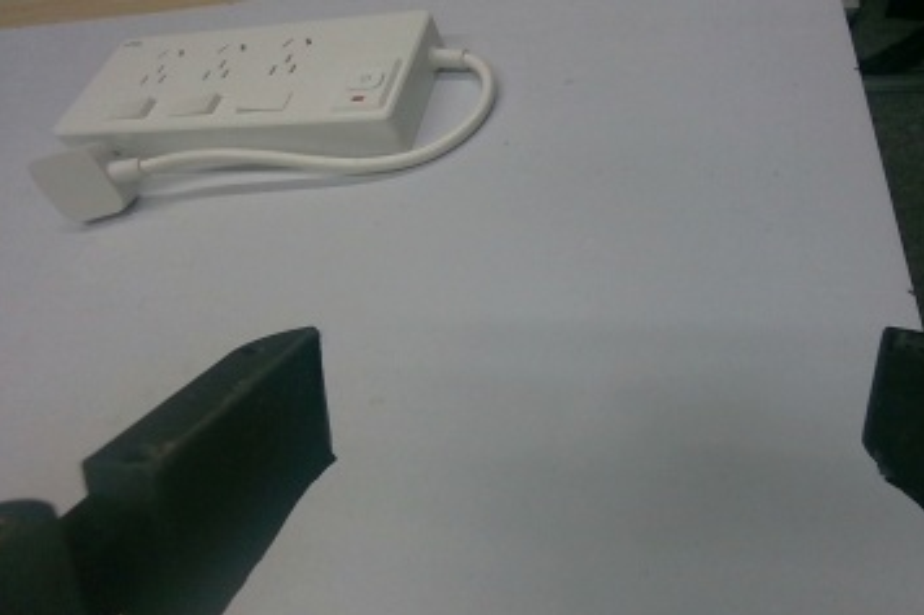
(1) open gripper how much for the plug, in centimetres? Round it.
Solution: 3 centimetres
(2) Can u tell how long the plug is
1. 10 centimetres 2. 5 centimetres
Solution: 2.
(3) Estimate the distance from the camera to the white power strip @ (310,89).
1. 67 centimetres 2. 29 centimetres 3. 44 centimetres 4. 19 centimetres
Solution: 2.
